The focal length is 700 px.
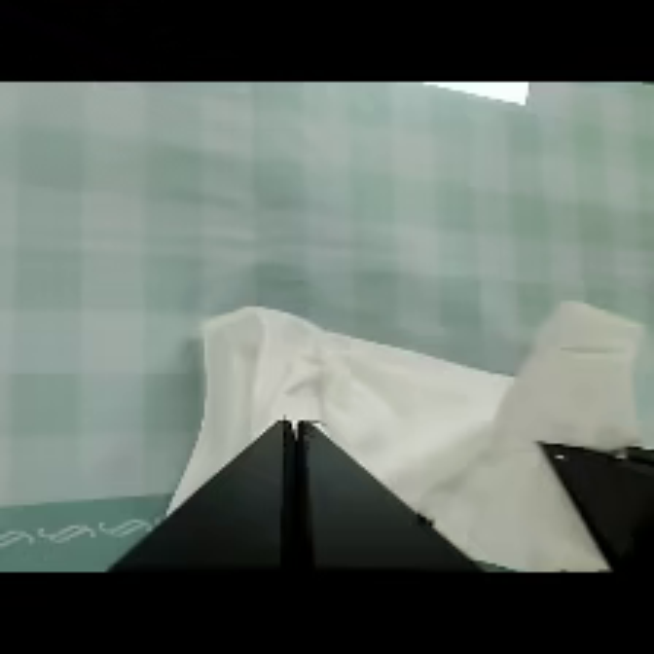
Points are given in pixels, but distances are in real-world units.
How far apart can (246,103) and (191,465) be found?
251 mm

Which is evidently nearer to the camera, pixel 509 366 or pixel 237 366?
pixel 237 366

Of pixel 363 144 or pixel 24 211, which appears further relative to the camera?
pixel 363 144

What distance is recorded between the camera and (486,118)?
1.901ft

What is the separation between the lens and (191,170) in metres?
0.466

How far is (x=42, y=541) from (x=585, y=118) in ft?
1.823

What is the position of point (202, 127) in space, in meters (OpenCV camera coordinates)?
(-0.069, -0.143, 0.473)

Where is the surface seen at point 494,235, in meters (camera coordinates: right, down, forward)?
(0.154, -0.084, 0.570)

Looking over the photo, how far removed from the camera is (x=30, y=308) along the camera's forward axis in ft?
1.354

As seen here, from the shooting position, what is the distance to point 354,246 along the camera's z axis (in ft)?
1.683

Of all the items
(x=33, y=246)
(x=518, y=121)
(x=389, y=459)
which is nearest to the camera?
(x=33, y=246)

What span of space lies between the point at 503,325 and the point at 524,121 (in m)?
0.180

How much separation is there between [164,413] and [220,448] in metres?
0.043

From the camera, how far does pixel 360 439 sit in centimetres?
48.9

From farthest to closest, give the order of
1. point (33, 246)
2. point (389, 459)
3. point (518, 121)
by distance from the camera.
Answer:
point (518, 121) > point (389, 459) > point (33, 246)

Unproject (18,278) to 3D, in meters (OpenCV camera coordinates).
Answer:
(-0.168, -0.035, 0.412)

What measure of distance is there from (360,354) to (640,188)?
0.339m

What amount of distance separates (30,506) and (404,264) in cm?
30.6

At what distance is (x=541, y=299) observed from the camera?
1.914 ft

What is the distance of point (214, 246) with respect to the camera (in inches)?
18.37

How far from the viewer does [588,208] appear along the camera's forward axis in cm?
61.6

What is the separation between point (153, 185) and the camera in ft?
1.488

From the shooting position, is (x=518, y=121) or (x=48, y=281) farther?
(x=518, y=121)
